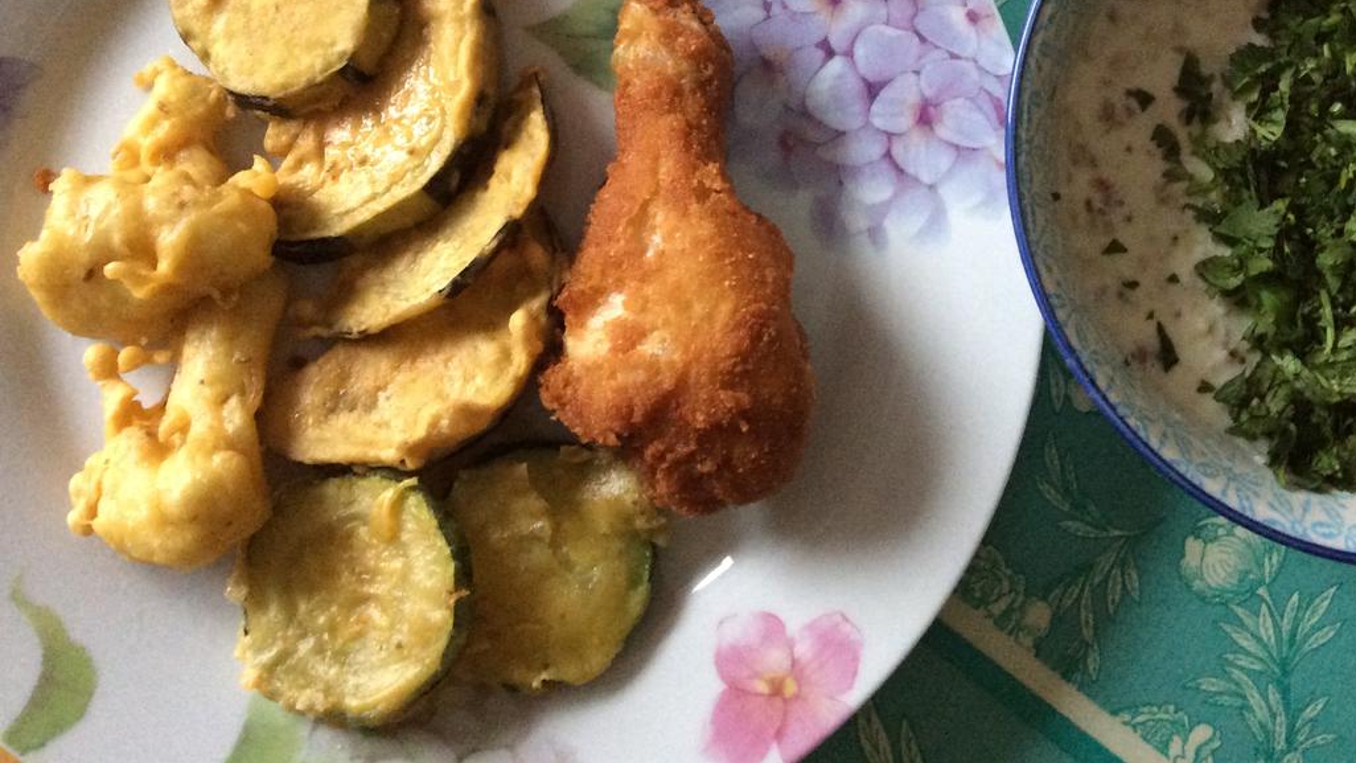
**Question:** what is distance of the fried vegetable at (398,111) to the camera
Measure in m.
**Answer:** 0.347

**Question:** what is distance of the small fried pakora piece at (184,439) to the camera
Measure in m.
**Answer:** 0.338

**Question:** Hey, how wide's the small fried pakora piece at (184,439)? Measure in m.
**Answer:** 0.044

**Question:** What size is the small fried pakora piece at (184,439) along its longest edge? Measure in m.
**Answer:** 0.065

